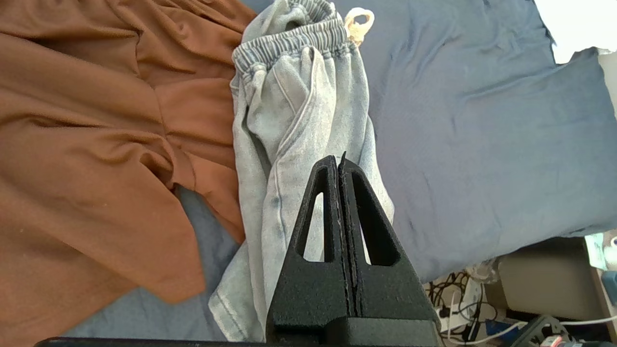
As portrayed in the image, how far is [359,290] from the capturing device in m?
0.08

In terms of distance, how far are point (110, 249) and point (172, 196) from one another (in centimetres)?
7.5

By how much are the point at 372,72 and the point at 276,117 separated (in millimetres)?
269

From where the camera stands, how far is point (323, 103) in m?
0.38

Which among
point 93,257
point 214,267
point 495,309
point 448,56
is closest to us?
point 93,257

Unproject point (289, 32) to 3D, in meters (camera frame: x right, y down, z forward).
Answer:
(-0.024, -0.183, 0.396)

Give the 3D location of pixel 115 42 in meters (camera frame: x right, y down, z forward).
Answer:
(-0.209, -0.147, 0.339)

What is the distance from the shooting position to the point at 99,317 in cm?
31.0

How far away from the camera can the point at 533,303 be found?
4.383 feet

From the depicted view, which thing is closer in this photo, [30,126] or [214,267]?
[30,126]

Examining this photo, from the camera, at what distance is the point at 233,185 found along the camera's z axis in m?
0.38

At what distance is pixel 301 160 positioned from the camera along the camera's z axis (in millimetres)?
350

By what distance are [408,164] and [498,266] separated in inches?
46.38

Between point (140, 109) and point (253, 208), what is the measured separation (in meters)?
0.16

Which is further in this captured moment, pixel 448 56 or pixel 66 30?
pixel 448 56

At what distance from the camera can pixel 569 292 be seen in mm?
1221

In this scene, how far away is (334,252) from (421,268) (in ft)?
1.74

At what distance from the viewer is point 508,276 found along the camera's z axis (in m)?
1.40

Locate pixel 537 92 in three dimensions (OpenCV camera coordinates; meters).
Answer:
(0.666, -0.248, 0.909)

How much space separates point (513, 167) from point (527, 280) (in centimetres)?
85.3

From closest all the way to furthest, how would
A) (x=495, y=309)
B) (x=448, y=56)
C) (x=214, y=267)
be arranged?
(x=214, y=267) < (x=448, y=56) < (x=495, y=309)

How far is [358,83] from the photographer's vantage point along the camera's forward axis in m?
0.44

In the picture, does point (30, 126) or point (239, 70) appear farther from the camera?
point (239, 70)
